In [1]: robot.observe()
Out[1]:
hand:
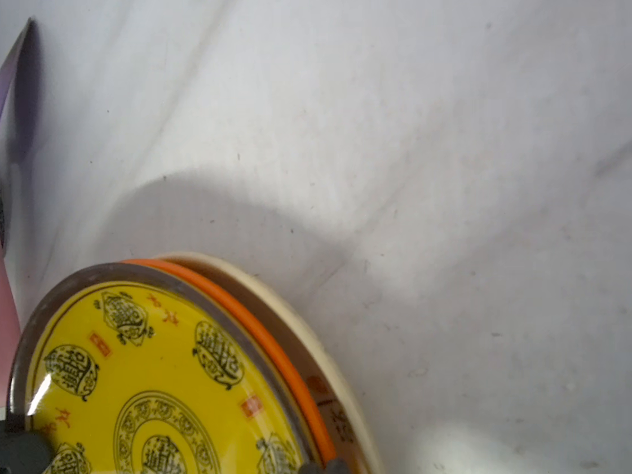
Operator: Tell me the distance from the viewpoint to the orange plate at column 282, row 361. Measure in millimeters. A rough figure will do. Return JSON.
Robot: {"answer_mm": 101}
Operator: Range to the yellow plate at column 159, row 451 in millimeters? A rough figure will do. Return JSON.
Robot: {"answer_mm": 138}
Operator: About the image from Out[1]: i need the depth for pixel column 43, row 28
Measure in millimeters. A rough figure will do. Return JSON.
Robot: {"answer_mm": 219}
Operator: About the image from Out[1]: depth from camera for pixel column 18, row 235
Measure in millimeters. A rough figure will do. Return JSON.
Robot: {"answer_mm": 248}
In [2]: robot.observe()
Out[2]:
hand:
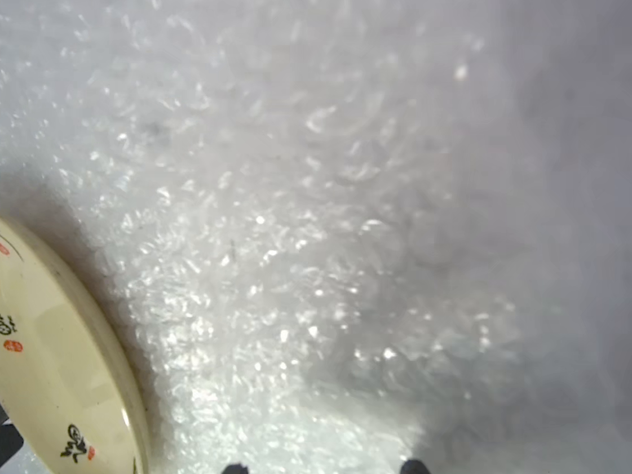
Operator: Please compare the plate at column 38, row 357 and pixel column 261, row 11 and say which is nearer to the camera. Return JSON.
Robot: {"answer": "pixel column 261, row 11"}
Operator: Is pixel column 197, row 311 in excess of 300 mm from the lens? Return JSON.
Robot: {"answer": false}
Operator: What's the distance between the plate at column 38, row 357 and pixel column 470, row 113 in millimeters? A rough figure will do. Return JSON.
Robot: {"answer_mm": 225}
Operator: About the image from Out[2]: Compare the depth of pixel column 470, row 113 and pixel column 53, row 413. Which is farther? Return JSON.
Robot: {"answer": "pixel column 53, row 413"}
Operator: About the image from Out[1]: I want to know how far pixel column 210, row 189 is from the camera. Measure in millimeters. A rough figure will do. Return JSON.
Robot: {"answer_mm": 147}
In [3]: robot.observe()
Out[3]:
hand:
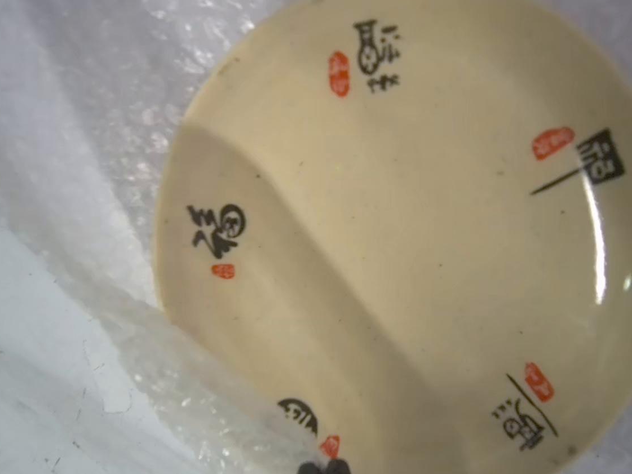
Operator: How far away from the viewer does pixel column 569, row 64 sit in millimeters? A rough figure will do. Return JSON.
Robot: {"answer_mm": 110}
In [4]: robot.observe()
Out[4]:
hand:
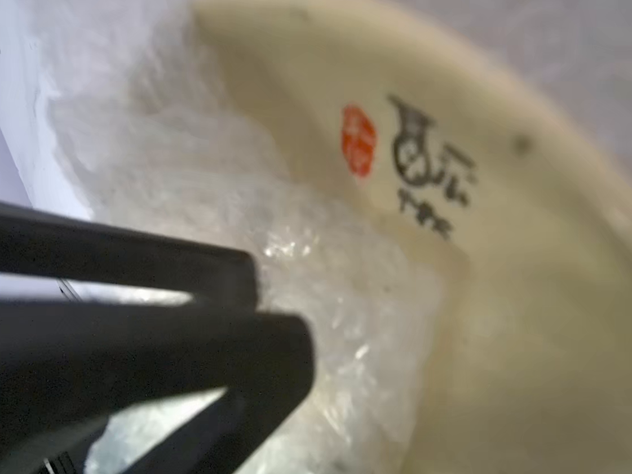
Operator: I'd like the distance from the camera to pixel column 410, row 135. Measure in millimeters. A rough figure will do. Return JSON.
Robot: {"answer_mm": 64}
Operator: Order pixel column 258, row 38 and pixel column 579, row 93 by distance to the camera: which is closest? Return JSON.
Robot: {"answer": "pixel column 579, row 93"}
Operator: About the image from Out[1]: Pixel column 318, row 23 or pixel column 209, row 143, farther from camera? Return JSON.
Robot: {"answer": "pixel column 209, row 143"}
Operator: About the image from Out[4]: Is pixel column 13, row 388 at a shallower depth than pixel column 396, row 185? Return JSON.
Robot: {"answer": true}
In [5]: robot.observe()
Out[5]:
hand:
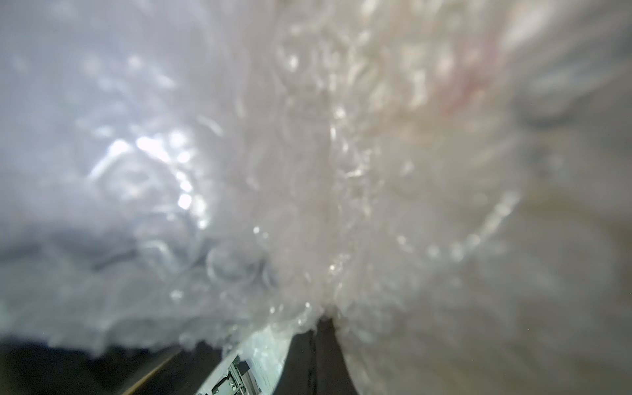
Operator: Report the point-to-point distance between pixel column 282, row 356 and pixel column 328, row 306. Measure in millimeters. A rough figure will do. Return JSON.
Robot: {"answer_mm": 26}
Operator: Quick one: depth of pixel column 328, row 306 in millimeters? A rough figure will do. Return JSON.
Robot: {"answer_mm": 84}
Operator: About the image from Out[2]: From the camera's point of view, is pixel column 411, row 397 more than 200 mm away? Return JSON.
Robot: {"answer": false}
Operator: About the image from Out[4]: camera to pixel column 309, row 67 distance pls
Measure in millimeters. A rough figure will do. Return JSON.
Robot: {"answer_mm": 74}
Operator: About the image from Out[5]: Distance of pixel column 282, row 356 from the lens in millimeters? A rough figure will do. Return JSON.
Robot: {"answer_mm": 87}
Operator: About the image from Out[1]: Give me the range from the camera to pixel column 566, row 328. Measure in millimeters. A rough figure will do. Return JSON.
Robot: {"answer_mm": 84}
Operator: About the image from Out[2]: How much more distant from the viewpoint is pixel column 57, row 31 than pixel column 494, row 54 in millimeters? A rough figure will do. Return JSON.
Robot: {"answer_mm": 62}
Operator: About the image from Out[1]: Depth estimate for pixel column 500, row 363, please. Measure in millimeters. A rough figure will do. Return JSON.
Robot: {"answer_mm": 92}
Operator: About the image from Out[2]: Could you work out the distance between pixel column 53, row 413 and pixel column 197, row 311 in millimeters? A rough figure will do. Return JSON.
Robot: {"answer_mm": 137}
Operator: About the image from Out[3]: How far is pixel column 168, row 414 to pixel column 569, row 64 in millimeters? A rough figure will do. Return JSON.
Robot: {"answer_mm": 176}
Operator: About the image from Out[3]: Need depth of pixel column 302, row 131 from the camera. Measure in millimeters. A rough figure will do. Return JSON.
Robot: {"answer_mm": 126}
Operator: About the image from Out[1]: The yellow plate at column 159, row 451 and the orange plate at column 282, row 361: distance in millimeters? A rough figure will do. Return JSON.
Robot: {"answer_mm": 77}
